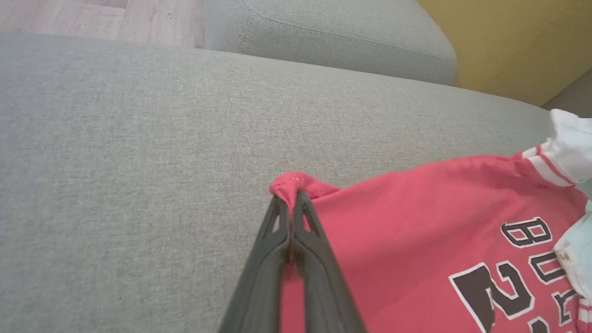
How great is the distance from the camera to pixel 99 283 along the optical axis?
0.123 metres

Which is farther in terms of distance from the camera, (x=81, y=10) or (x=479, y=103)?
(x=81, y=10)

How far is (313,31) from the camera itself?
471 millimetres

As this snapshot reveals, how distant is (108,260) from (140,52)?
0.676 feet

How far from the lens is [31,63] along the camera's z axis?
199 millimetres

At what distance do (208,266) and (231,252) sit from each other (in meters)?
0.015

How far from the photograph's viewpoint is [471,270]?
0.192 metres

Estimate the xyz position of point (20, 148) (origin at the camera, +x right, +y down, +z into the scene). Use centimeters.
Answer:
(-17.5, -1.2, 15.2)

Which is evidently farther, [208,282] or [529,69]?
[529,69]

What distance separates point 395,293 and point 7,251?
0.223 m

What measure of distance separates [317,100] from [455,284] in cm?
20.1

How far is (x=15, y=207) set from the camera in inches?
5.18

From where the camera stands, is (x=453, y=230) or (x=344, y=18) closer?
(x=453, y=230)

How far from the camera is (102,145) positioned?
16.9 cm

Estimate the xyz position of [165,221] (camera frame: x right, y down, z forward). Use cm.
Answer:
(-7.9, 3.3, 15.0)

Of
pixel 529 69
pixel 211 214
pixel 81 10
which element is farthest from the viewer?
pixel 81 10

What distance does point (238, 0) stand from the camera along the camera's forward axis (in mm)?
462

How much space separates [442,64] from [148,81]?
2.058 feet

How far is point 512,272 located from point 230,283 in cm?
22.4

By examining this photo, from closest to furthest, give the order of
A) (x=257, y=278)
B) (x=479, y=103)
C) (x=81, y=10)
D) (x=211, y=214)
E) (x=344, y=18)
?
(x=257, y=278) < (x=211, y=214) < (x=479, y=103) < (x=344, y=18) < (x=81, y=10)

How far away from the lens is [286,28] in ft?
1.492

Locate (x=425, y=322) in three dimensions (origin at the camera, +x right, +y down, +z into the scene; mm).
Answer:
(83, 100, 159)

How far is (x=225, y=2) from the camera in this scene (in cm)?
48.8
